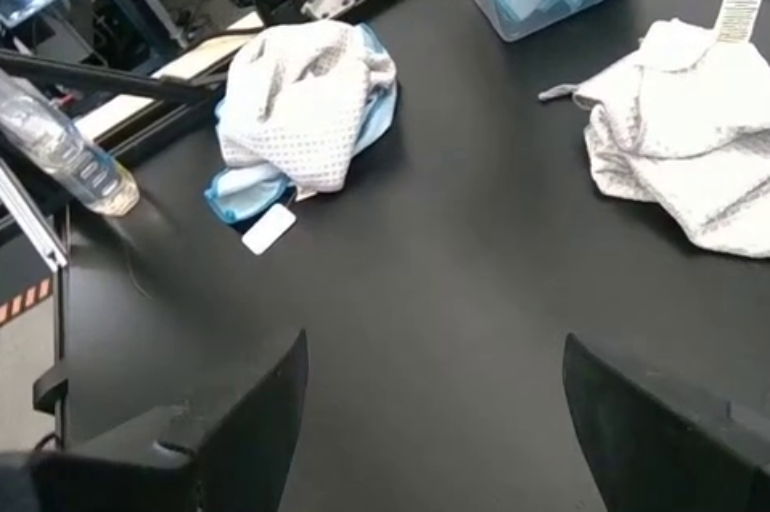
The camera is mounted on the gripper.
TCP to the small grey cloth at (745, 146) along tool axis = 24.1 cm.
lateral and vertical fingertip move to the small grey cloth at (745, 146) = 21.8 cm right, then 0.8 cm up.
